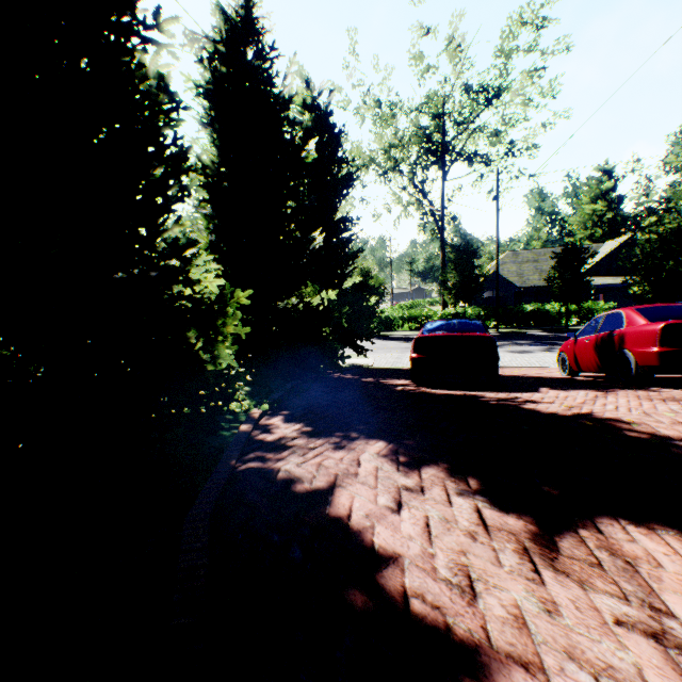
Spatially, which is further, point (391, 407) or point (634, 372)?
point (634, 372)

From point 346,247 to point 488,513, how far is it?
543 inches

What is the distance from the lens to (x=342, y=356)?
1027 cm

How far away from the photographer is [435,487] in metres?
2.95

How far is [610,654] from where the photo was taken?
60.7 inches

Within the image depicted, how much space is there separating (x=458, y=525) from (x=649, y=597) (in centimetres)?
102

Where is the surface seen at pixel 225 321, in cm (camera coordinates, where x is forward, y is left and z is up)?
(525, 178, 30)

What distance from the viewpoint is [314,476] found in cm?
325

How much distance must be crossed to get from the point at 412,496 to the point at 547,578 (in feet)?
3.48

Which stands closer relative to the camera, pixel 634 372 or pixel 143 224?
pixel 143 224

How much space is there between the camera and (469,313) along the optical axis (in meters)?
29.5

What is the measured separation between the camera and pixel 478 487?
2916mm

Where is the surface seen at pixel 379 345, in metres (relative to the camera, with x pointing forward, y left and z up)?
(23.09, -2.63, -0.32)

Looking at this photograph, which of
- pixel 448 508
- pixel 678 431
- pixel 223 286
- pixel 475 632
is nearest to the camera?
pixel 475 632

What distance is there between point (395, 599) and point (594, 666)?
0.90m

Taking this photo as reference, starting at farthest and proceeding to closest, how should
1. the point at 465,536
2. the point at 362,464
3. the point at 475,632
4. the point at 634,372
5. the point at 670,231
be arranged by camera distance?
1. the point at 670,231
2. the point at 634,372
3. the point at 362,464
4. the point at 465,536
5. the point at 475,632

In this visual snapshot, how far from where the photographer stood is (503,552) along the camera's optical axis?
85.7 inches

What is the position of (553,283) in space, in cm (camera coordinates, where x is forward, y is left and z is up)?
(2447, -1525, 409)

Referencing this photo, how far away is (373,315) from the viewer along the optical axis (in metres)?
14.3

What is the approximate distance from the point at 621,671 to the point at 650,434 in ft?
10.4

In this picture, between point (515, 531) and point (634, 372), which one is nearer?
point (515, 531)

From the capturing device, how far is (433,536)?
2.36 metres

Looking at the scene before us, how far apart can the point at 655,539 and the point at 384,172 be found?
31.2 meters
